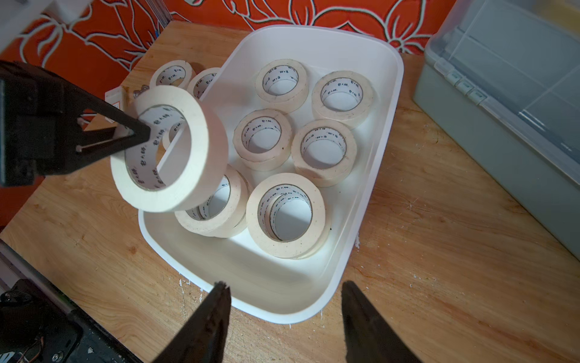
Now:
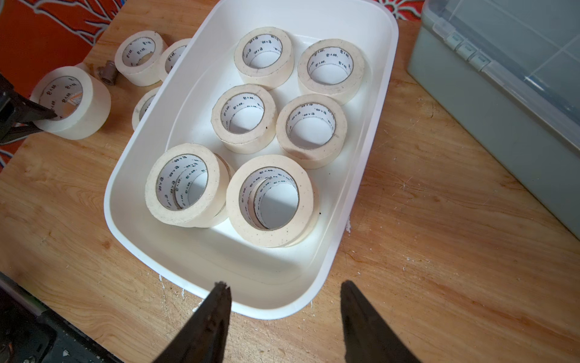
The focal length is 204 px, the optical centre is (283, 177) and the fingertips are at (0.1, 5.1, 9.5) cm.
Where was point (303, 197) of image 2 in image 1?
[316, 212]
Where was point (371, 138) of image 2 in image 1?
[379, 160]
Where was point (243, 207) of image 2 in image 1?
[261, 220]
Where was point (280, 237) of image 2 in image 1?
[295, 248]
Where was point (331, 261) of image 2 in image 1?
[341, 273]
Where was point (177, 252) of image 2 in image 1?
[199, 258]
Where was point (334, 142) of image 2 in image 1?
[344, 164]
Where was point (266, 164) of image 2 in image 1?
[282, 181]
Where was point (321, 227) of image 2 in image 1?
[332, 242]
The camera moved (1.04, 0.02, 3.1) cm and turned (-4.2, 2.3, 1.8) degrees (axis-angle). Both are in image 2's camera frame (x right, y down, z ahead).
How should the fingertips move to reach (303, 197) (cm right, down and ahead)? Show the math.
In image 1: (316, 212)
Lens distortion: small
With the camera's turn undone = (316, 212) rotated by (4.2, -2.3, -1.8) degrees = (308, 196)
Shift in x = 308 - 303 = 5 px, too small to triangulate
Depth ~ 26.2 cm
Right of the camera ~ 2.5 cm
Down from the camera ~ 2.4 cm
From the fingertips = (right, down, depth) - fingertips = (2.5, 2.4, 26.2) - (0.1, 5.1, 9.5) = (2.4, -2.7, 16.7) cm
If I closed now, would that point be between the fingertips? no
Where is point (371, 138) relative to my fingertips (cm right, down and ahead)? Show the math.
In image 1: (379, 160)
Lens distortion: small
With the camera's turn undone = (379, 160) rotated by (4.2, -2.3, -1.8) degrees = (369, 142)
Shift in y = 142 - 138 = 4 px, too small to triangulate
Depth ~ 25.3 cm
Right of the camera ~ 10.9 cm
Down from the camera ~ -4.5 cm
From the fingertips = (right, down, depth) - fingertips = (10.9, -4.5, 25.3) - (0.1, 5.1, 9.5) = (10.8, -9.6, 15.8) cm
If I closed now, would that point be between the fingertips? no
